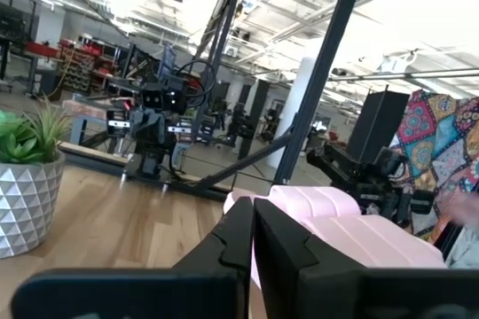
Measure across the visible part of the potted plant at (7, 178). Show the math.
Real span: about 18.3 cm
Endpoints: (7, 112), (7, 256)
Apparent span = 256 - 112 = 144 px
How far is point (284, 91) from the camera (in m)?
4.918
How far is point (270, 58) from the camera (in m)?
5.232
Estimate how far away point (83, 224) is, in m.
0.473
